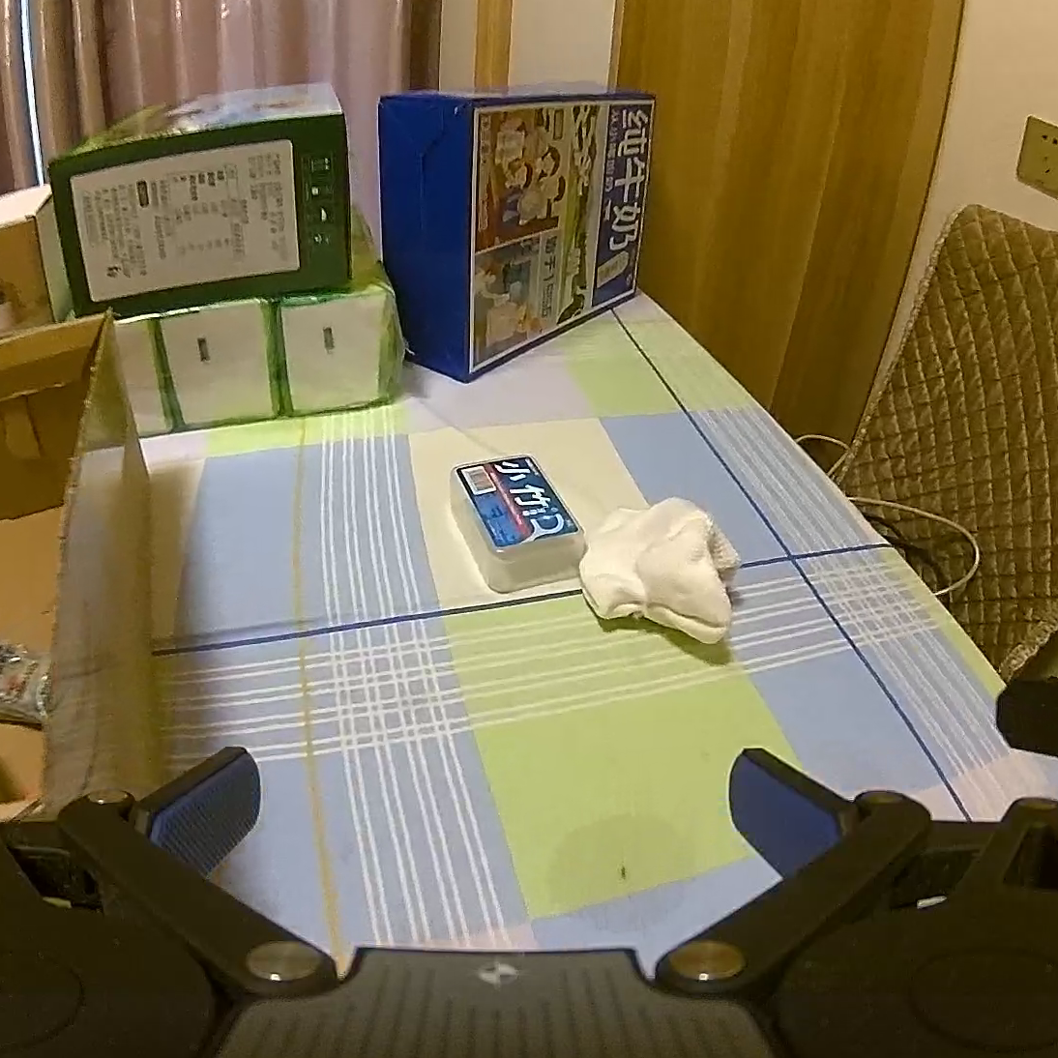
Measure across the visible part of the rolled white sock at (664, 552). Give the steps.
True size ≈ 6.8 cm
Endpoints: (648, 620), (678, 498)
Size in pixels = √((678 − 648)² + (620 − 498)²) = 126 px
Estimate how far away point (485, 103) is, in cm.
41.7
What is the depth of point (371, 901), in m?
0.262
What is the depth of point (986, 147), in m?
0.641
